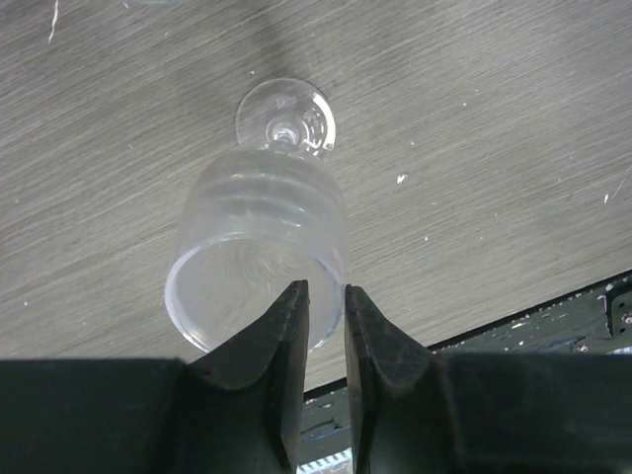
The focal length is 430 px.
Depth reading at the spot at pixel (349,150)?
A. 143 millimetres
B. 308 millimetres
B.
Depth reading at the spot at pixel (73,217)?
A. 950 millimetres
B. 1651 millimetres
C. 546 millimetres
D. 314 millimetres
D.
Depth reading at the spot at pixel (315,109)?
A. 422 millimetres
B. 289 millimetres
B.
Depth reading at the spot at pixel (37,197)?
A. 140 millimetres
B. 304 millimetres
B.
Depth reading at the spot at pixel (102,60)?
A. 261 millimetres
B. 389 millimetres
A.
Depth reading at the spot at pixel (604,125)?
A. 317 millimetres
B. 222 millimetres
A.
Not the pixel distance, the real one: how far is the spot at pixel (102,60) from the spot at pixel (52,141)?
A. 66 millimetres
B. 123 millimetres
A.
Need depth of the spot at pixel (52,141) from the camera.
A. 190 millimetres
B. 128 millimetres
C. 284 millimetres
C.
